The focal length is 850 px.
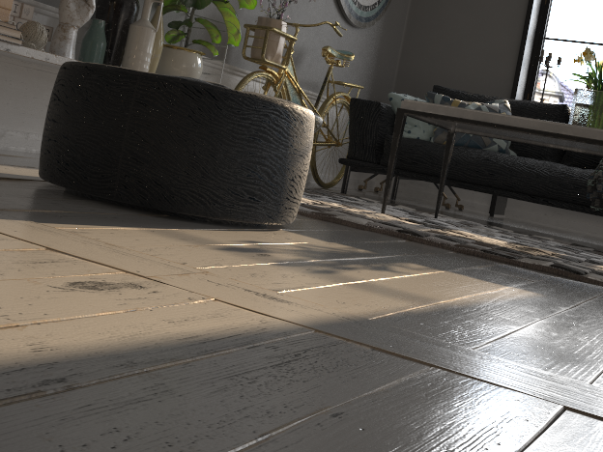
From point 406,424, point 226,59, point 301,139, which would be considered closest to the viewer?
point 406,424

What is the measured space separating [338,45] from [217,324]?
4.86 metres

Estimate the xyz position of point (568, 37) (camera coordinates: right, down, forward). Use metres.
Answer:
(11.47, -8.07, 35.99)

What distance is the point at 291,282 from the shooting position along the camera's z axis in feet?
4.82

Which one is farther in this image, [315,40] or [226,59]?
[315,40]

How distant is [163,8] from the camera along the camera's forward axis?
12.7 ft

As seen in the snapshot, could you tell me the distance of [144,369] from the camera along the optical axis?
31.7 inches

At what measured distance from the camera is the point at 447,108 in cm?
342

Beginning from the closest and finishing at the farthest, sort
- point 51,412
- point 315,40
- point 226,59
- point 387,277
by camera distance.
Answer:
point 51,412 < point 387,277 < point 226,59 < point 315,40

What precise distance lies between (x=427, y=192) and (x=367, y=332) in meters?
5.45

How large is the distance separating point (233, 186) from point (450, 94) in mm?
3512

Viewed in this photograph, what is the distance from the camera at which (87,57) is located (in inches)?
134

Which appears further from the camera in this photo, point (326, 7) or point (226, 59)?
point (326, 7)

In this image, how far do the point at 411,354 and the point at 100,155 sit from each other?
1.20 m

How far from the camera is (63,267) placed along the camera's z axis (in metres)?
1.21

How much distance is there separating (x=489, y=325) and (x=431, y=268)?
26.8 inches

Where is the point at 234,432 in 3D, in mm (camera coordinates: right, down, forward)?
(-52, 159, 689)

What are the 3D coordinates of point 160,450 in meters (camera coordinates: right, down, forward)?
(-0.10, 0.16, 0.62)

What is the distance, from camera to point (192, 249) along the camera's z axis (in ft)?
5.31

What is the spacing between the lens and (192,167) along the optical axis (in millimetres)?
2038

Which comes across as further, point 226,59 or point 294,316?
point 226,59

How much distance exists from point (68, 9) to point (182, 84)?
1.43 metres

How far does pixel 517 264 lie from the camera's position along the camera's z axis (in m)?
2.61
